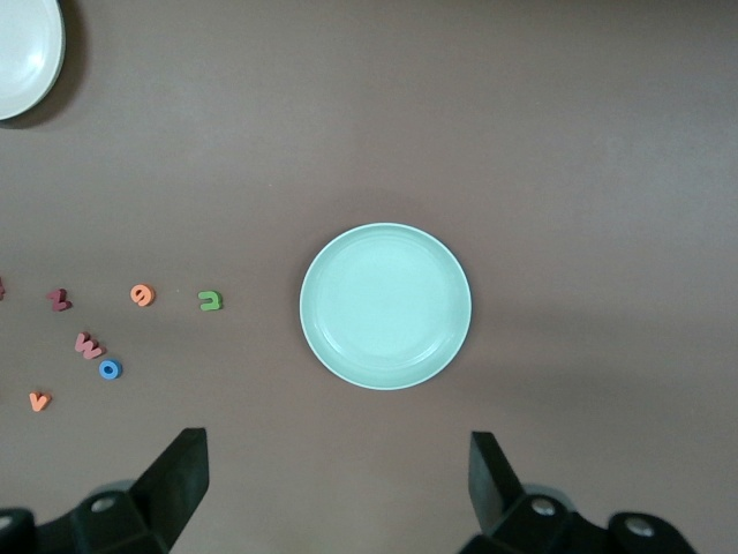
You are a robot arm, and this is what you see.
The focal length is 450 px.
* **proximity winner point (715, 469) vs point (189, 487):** Point (189, 487)
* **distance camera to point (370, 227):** 505 millimetres
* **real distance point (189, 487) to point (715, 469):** 670 millimetres
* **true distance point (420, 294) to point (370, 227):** 99 millimetres
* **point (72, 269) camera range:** 552 millimetres
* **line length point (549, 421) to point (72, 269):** 626 millimetres
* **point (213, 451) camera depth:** 588 millimetres
